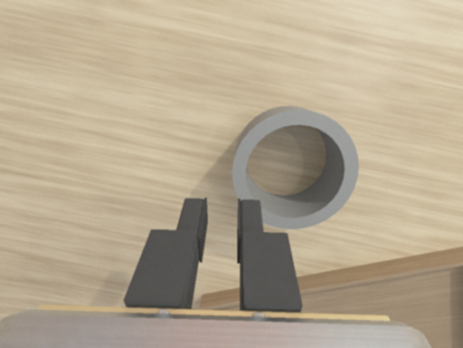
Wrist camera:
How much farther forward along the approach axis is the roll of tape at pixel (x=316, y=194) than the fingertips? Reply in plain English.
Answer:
Ignoring sideways offset, the roll of tape is ahead of the fingertips along the approach axis by 2.4 inches.
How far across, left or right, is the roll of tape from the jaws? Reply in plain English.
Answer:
The arm's lateral step to align the jaws with the roll of tape is 3.2 inches right.
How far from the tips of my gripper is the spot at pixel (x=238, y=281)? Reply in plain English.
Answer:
The gap between the jaw tips and the spot at pixel (x=238, y=281) is about 6.4 inches.
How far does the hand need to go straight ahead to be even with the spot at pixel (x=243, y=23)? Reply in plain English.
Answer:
Ignoring sideways offset, the spot at pixel (x=243, y=23) is ahead of the fingertips along the approach axis by 4.8 inches.
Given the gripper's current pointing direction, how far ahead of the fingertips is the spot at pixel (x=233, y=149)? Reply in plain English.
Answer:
The spot at pixel (x=233, y=149) lies ahead of the gripper tips, along the gripper axis, by 3.7 inches.
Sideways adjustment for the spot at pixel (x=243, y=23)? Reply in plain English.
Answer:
The side offset from the fingertips to the spot at pixel (x=243, y=23) works out to 0.5 inches right.
